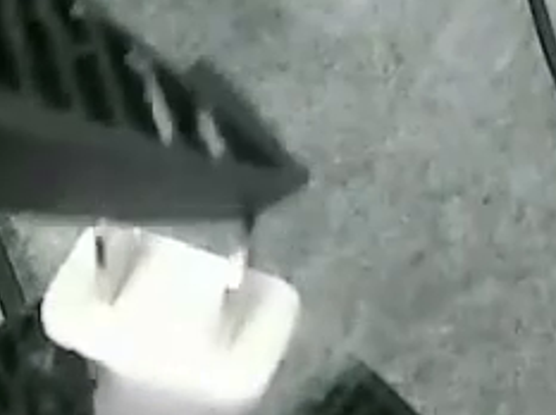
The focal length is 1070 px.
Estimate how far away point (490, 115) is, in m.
0.240
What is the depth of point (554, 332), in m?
0.262
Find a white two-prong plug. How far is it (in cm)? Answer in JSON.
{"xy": [187, 330], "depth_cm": 11.1}
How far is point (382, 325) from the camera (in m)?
0.250
